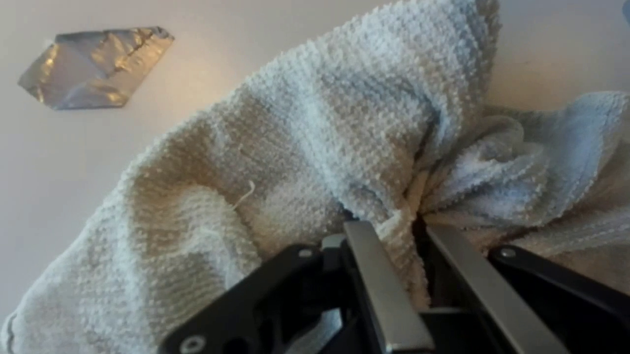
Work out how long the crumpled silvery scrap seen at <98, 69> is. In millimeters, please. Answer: 64 mm.
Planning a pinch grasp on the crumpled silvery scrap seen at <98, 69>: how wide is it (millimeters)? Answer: 38 mm.
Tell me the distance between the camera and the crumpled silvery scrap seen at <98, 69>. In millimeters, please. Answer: 176 mm.
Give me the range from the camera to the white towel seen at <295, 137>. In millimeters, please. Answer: 141 mm.
